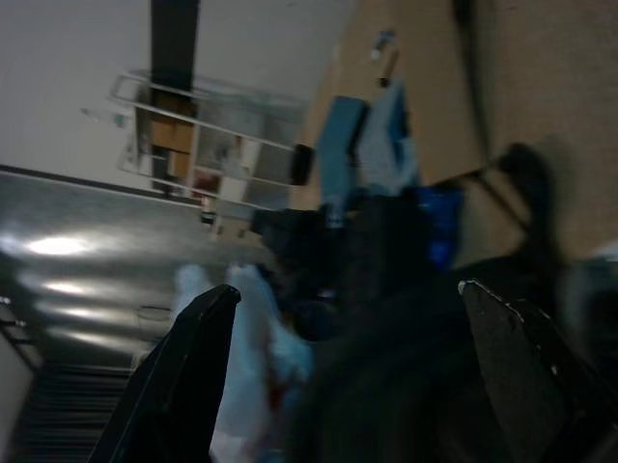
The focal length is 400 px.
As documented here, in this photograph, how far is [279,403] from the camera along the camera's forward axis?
0.895 ft

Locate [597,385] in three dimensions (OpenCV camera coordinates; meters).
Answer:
(0.049, 0.027, 0.066)

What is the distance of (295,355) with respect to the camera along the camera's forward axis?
0.27 metres

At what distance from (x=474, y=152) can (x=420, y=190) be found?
46 millimetres

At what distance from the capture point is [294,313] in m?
0.29

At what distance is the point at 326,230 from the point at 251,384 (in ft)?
0.41

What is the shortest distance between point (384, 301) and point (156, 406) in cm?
14.6

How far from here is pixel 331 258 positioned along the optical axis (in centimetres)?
31.0

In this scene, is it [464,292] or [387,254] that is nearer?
[464,292]

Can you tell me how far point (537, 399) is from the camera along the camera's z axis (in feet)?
0.23

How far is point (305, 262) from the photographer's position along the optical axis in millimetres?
313

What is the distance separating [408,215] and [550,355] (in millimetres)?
169

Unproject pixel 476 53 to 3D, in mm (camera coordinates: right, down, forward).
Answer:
(94, -101, 223)

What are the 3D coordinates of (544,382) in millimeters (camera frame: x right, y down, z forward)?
(42, 27, 70)

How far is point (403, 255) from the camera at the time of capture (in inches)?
8.75

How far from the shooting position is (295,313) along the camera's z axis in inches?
11.43

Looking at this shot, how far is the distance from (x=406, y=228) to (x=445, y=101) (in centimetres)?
7.5

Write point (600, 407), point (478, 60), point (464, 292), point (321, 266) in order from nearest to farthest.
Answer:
point (600, 407)
point (464, 292)
point (478, 60)
point (321, 266)

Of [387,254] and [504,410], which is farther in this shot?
[387,254]

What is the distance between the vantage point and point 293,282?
0.32 metres

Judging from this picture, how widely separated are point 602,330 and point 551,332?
0.06 metres

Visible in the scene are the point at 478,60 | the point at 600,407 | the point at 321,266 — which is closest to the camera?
the point at 600,407
